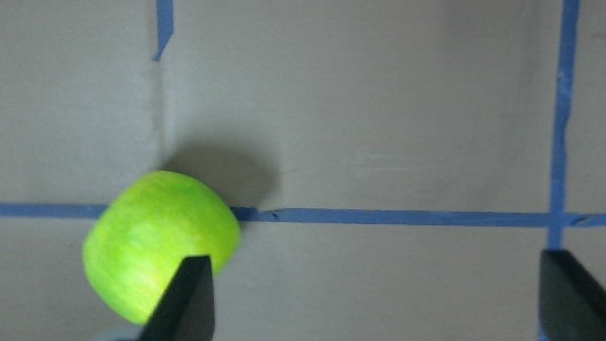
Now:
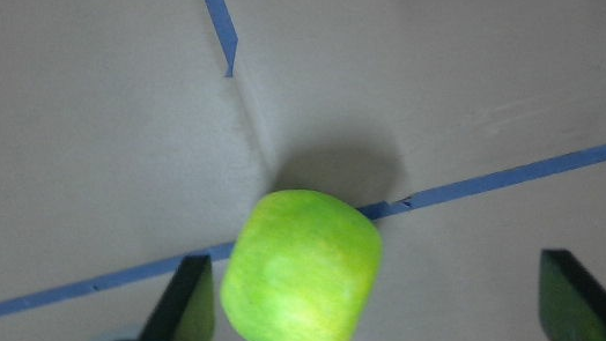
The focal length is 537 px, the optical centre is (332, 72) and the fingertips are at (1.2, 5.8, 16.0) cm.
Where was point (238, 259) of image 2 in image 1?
[110, 216]
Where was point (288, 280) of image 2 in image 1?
[147, 244]
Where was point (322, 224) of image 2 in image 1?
[191, 207]
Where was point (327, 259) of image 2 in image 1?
[186, 237]
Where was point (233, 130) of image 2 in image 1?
[143, 107]
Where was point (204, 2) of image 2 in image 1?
out of view
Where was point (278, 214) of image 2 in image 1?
[157, 188]
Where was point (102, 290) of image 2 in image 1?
out of view
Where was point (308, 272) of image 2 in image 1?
[166, 243]
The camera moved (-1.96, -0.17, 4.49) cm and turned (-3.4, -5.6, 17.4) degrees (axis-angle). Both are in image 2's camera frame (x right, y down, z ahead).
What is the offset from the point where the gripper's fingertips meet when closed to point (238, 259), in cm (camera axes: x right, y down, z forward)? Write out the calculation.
In image 1: (110, 216)
Lens distortion: small
Corrected for the turn = (110, 216) rotated by (3.4, 5.6, -17.4) degrees = (217, 228)
Disparity in y = 228 - 259 = -31 px
Pixels from centre = 228 - 72 = 156 px
Depth = (focal length · move down - pixels from centre · move ahead) / disparity = (537 · (-0.17) - 156 · 4.49) / (-31) = (-91.29 - 700.44) / (-31) = -791.73 / (-31) = 25.5 cm
Right of the camera = (x - centre x) · depth / focal length = (238 - 332) · 25.5 / 537 = -4.5 cm
Down from the camera = (y - centre y) · depth / focal length = (259 - 72) · 25.5 / 537 = 8.9 cm
Offset = (right, down, depth) - fingertips = (-4.5, 8.9, 25.5) - (1.2, 5.8, 16.0) = (-5.7, 3.1, 9.5) cm
Would the fingertips close on that exact spot? no
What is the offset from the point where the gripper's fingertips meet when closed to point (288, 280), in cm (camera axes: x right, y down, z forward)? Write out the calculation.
In image 1: (147, 244)
Lens distortion: small
Corrected for the turn = (147, 244) rotated by (3.4, 5.6, -17.4) degrees = (258, 244)
Disparity in y = 244 - 280 = -36 px
Pixels from centre = 244 - 72 = 172 px
Depth = (focal length · move down - pixels from centre · move ahead) / disparity = (537 · (-0.17) - 172 · 4.49) / (-36) = (-91.29 - 772.28) / (-36) = -863.57 / (-36) = 24.0 cm
Right of the camera = (x - centre x) · depth / focal length = (288 - 332) · 24.0 / 537 = -2.0 cm
Down from the camera = (y - centre y) · depth / focal length = (280 - 72) · 24.0 / 537 = 9.3 cm
Offset = (right, down, depth) - fingertips = (-2.0, 9.3, 24.0) - (1.2, 5.8, 16.0) = (-3.2, 3.5, 8.0) cm
Would the fingertips close on that exact spot? no
